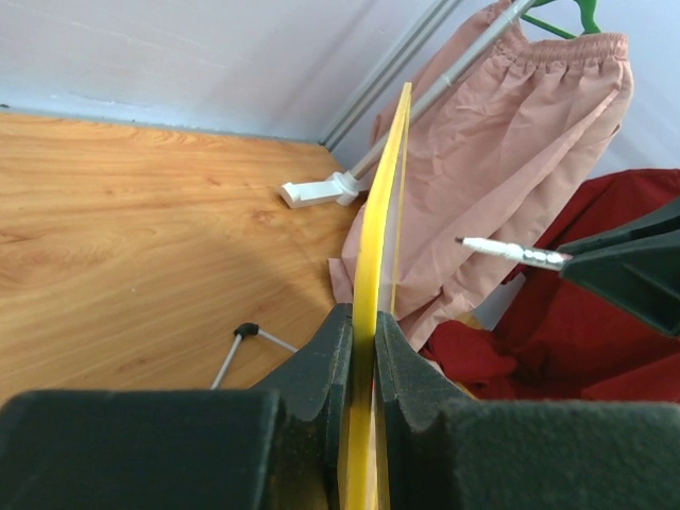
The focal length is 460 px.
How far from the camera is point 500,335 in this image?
2.638 feet

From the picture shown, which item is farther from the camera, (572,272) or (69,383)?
(69,383)

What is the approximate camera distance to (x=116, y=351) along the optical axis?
0.327 meters

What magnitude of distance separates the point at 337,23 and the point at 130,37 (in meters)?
0.324

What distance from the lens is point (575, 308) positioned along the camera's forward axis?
2.103 ft

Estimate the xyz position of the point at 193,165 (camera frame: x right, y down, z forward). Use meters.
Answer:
(-0.174, -0.107, 0.560)

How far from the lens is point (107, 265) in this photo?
1.226 ft

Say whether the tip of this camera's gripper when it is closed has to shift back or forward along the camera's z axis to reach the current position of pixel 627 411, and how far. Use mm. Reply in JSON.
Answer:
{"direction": "back", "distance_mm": 117}

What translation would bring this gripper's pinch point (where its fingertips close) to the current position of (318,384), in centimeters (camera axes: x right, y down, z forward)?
(-1.1, 0.3, -6.7)

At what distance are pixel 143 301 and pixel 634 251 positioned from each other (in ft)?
1.147

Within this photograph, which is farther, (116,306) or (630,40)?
(630,40)

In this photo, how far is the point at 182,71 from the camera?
0.558m

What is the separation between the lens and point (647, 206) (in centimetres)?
67.5

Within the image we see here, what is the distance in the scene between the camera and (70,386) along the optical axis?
29.1 centimetres

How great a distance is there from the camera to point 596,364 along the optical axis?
604 mm

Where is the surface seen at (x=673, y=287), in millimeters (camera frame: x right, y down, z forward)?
(201, 19, 263)

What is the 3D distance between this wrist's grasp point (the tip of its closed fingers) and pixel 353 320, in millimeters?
29

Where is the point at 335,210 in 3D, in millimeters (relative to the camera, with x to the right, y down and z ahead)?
(-7, -71, 744)

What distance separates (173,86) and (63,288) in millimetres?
327

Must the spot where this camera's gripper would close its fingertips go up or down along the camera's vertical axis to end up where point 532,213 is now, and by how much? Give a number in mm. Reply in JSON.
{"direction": "up", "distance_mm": 68}

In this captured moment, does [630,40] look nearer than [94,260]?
No

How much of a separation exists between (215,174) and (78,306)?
282 mm

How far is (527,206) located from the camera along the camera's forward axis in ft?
1.665

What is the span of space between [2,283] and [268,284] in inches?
9.34

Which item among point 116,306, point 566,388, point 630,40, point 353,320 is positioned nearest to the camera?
point 353,320

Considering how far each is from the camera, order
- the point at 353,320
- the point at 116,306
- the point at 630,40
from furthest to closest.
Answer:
the point at 630,40 > the point at 116,306 > the point at 353,320

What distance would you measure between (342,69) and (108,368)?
652 mm
